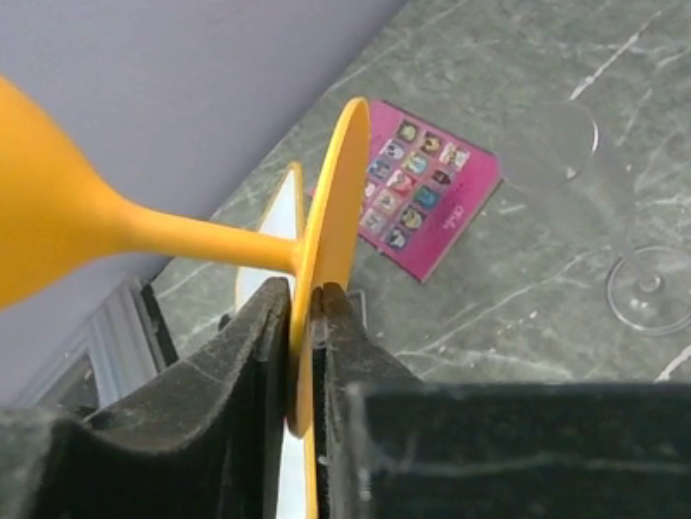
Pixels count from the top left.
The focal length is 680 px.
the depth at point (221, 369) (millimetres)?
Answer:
93 millimetres.
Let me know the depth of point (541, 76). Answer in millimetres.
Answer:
628 millimetres.
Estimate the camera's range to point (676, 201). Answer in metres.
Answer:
0.511 metres.
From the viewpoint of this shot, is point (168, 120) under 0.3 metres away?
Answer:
No.
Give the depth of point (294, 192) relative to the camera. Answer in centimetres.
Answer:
55.5 centimetres.
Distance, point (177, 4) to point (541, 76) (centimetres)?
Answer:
38.7 centimetres.
